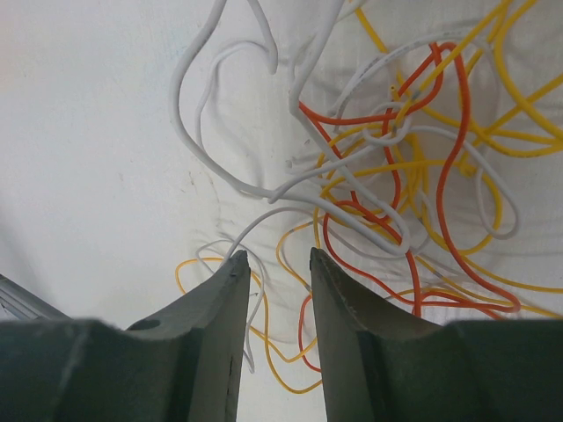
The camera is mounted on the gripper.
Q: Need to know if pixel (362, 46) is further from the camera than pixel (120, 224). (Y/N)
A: N
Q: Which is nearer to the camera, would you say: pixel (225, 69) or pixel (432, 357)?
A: Pixel (432, 357)
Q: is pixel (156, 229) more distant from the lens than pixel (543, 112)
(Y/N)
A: Y
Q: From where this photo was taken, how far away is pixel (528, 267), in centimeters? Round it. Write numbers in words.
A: Twelve centimetres
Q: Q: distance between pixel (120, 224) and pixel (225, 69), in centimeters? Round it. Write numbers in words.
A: Eighteen centimetres
